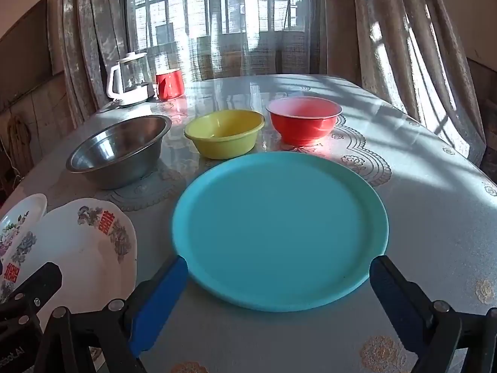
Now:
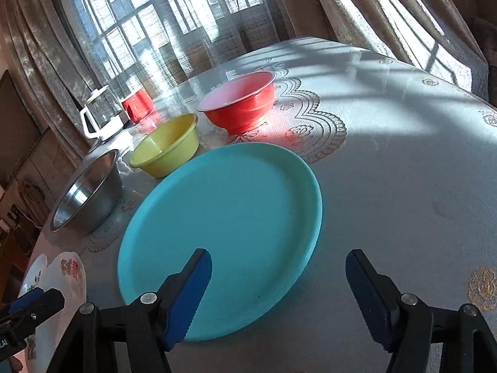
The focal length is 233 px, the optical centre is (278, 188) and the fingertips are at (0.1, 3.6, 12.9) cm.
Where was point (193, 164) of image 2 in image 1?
[258, 158]
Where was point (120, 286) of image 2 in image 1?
[176, 245]
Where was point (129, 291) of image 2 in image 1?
[185, 252]
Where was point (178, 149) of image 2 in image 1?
[243, 139]
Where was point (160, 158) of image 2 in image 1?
[223, 141]
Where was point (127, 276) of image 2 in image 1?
[182, 239]
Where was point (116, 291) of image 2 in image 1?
[166, 250]
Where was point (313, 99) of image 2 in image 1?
[360, 137]
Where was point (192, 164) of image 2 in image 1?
[258, 158]
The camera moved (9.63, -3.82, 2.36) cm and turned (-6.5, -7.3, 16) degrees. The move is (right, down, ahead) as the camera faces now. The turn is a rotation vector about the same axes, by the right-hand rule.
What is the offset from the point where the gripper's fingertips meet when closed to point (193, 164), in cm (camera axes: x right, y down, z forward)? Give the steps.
Match in image 1: (258, 158)
Lens distortion: small
Corrected for the turn = (258, 158) rotated by (6.5, 7.3, -16) degrees = (276, 134)
Shift in x = 276 - 193 = 83 px
Pixels from centre = 276 - 278 = -2 px
Depth = (focal length · move right - pixels from centre · move ahead) / shift = (233 · 9.63 - (-2) · 2.36) / 83 = (2243.79 - (-4.72)) / 83 = 2248.51 / 83 = 27.1 cm
Right of the camera ≈ -10.4 cm
Down from the camera ≈ -3.0 cm
Offset = (right, down, depth) - fingertips = (-10.4, -3.0, 27.1) - (0.1, 3.6, 12.9) = (-10.5, -6.6, 14.2) cm
Between the fingers? no
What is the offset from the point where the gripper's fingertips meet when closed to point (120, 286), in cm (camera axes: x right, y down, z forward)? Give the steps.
Match in image 1: (176, 245)
Lens distortion: too large to triangulate
Depth ≈ 16.0 cm
Right of the camera ≈ -14.1 cm
Down from the camera ≈ 8.8 cm
Offset = (right, down, depth) - fingertips = (-14.1, 8.8, 16.0) - (0.1, 3.6, 12.9) = (-14.2, 5.2, 3.1) cm
Between the fingers? no
